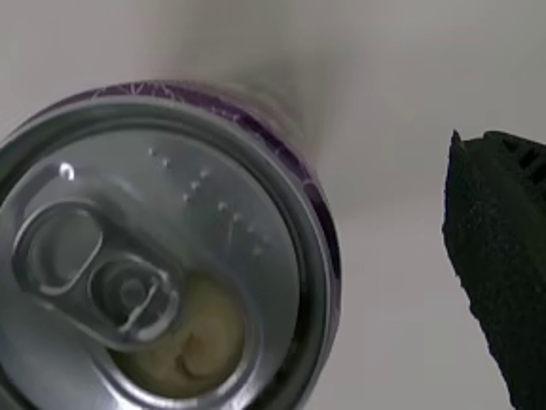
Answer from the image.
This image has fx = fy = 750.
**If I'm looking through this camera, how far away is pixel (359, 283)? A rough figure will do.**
Maybe 10 in.

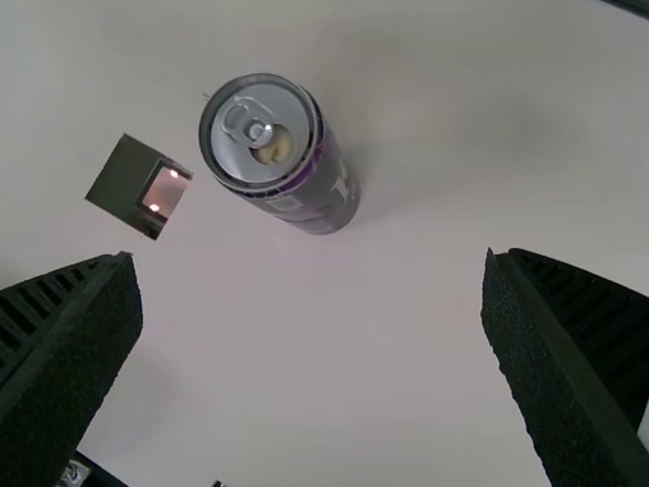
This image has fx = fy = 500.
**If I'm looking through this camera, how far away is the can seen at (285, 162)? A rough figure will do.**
Maybe 9 in.

